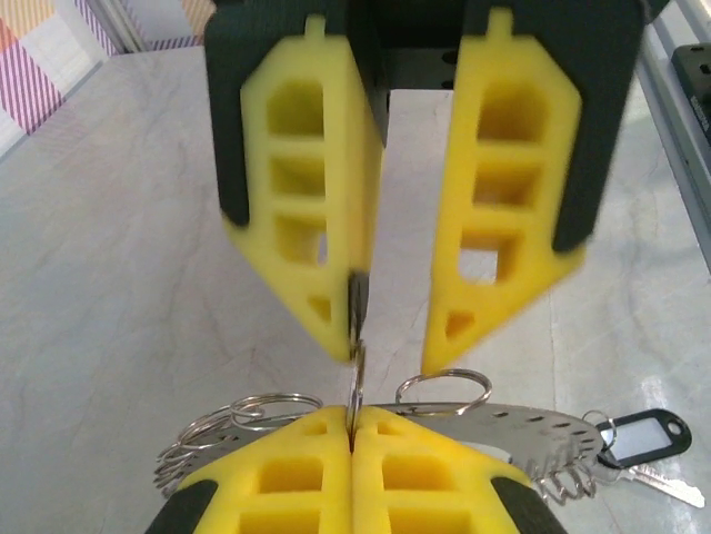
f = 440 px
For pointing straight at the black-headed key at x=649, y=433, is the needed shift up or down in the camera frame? down
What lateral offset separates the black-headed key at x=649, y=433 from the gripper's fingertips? 14.9 centimetres right
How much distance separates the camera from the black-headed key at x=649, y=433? 21.5 centimetres
